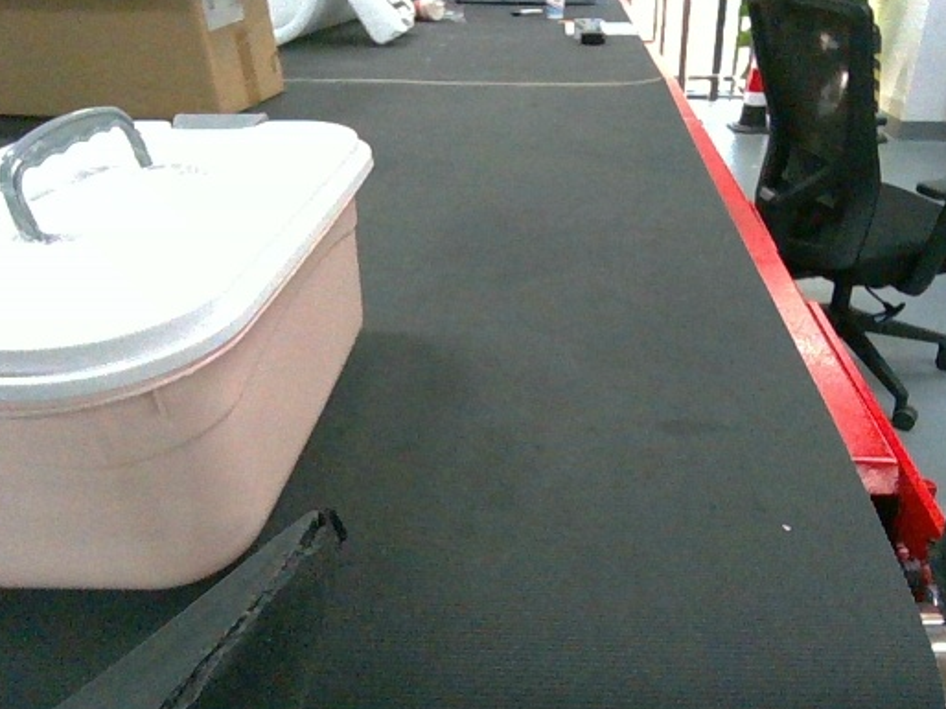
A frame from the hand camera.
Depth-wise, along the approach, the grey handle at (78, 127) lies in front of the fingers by 31 centimetres.
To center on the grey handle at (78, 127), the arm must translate left.
